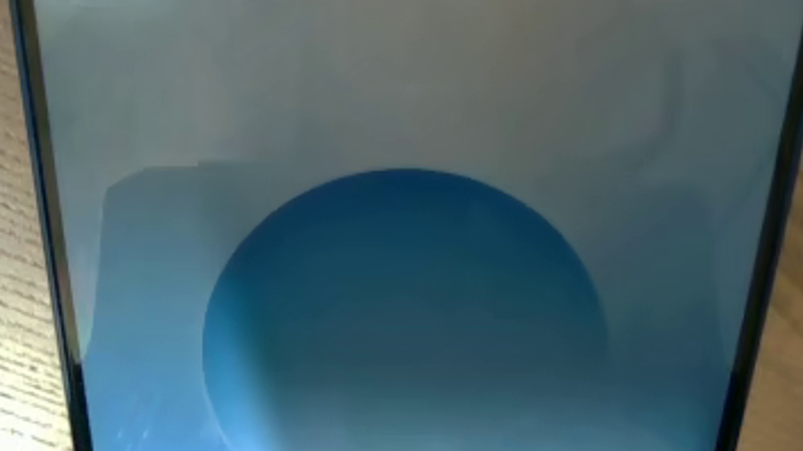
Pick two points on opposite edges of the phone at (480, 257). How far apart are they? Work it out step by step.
Actual size ≈ 7.4 cm
Opposite edges: (48, 257), (774, 257)
Size in the image = 774 − 48 = 726 px
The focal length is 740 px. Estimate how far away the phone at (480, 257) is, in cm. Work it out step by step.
Distance from the camera = focal length × actual size / size in the image = 740 × 7.4 / 726 = 7.5 cm
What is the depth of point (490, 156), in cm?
7.1
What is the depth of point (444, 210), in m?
0.073
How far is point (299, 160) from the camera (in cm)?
7.2
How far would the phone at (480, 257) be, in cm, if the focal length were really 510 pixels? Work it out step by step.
Distance from the camera = focal length × actual size / size in the image = 510 × 7.4 / 726 = 5.2 cm
